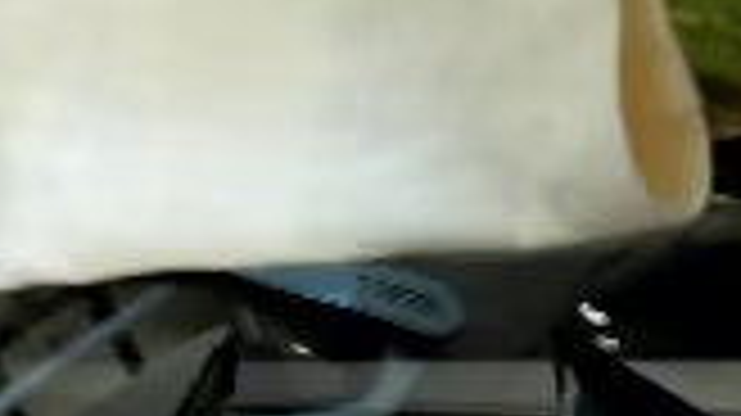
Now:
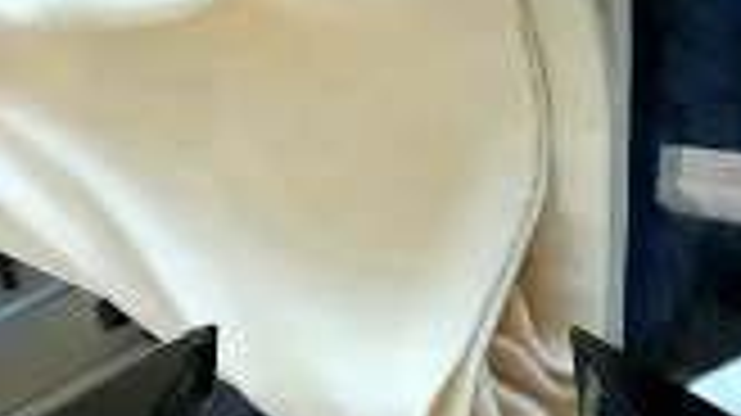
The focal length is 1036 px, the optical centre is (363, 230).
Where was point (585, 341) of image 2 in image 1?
on the gripper
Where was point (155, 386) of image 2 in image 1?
on the gripper
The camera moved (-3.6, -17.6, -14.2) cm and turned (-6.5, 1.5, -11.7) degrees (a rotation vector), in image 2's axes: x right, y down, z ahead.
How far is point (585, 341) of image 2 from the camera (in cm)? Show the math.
In image 1: it moves with the camera, so can't triangulate
Depth ≈ 15.9 cm
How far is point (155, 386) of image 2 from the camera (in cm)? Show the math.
In image 1: it moves with the camera, so can't triangulate
Depth ≈ 14.1 cm
